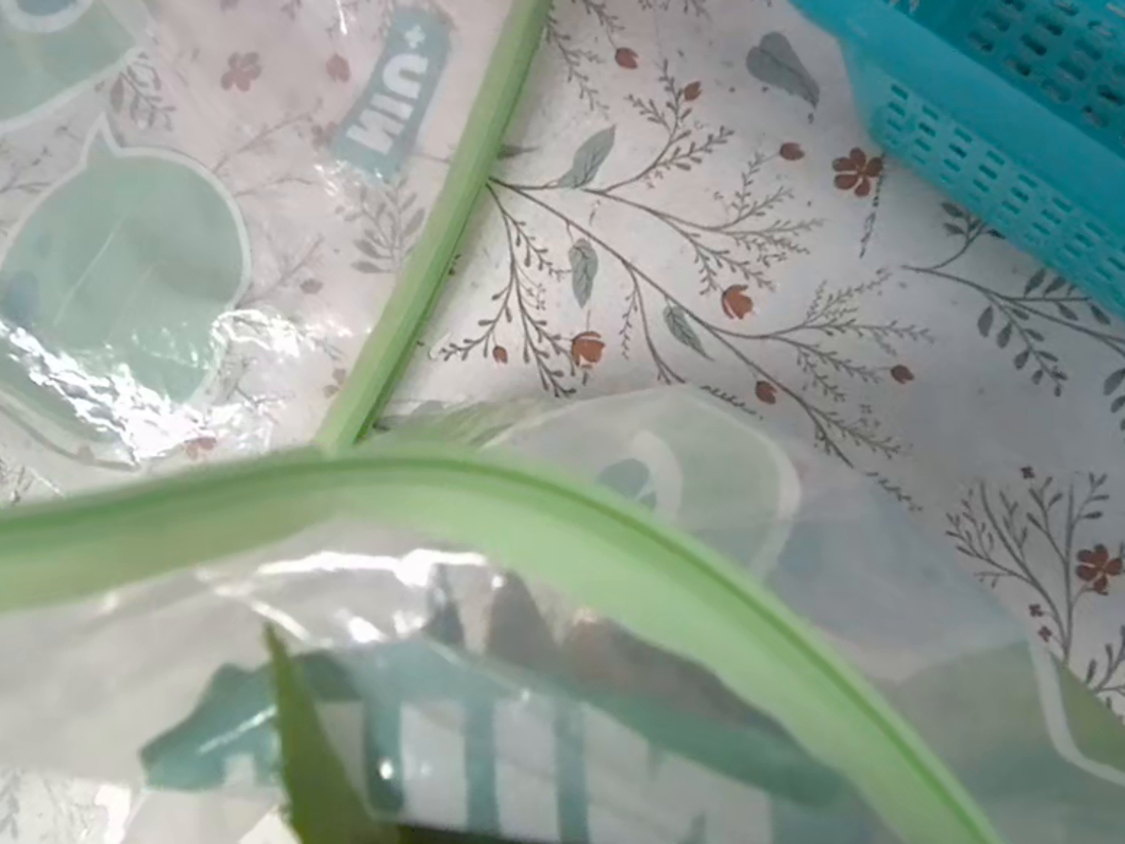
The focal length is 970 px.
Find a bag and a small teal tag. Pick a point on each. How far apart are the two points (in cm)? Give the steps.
Bag: at (113, 73), depth ≈ 38.8 cm
Small teal tag: at (384, 120), depth ≈ 36.9 cm
Offset across the image ≈ 11.4 cm
Depth offset = 38.8 − 36.9 = 1.9 cm
Total distance = √(offset across the image² + depth offset²) = √(11.4² + 1.9²) = 11.6 cm
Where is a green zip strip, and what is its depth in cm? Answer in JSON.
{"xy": [394, 338], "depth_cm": 34.4}
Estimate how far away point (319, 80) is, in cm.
37.7
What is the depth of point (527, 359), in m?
0.341
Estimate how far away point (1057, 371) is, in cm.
31.8
